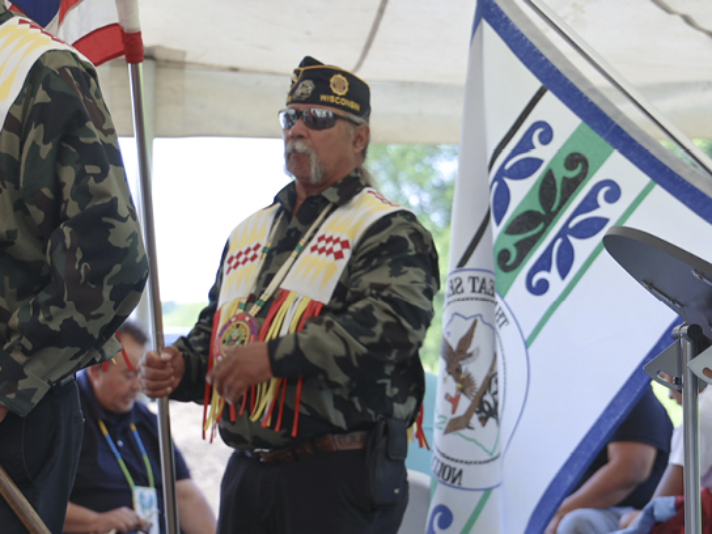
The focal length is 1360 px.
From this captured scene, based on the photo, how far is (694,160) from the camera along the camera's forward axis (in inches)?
146

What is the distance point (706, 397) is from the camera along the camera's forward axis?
4.70 meters

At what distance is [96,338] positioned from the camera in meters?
2.06

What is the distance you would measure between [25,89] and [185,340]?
149 centimetres

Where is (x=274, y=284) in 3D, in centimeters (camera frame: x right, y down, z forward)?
(-21, 4, 341)

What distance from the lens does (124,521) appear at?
5.21 metres

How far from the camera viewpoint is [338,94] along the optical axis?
11.7 ft

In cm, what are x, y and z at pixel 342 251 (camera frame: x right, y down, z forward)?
(-3, -4, 335)

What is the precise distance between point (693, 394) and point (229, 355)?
1259 millimetres

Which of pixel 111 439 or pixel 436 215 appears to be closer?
pixel 111 439

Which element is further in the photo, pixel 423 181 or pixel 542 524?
pixel 423 181

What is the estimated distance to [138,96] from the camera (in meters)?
3.48

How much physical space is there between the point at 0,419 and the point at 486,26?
2.30 m

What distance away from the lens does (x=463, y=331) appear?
12.3ft

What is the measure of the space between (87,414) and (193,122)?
1.33m

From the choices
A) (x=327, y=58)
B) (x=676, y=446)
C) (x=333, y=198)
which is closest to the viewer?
(x=333, y=198)

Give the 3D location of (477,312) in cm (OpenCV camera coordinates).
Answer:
(33, 12, 374)

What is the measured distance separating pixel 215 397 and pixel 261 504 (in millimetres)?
356

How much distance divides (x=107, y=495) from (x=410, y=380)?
2.38m

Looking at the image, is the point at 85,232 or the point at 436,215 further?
the point at 436,215

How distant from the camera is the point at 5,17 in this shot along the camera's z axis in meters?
2.30

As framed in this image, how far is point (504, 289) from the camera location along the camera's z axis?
12.3 feet

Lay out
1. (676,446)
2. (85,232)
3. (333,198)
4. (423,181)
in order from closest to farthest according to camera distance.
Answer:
(85,232)
(333,198)
(676,446)
(423,181)
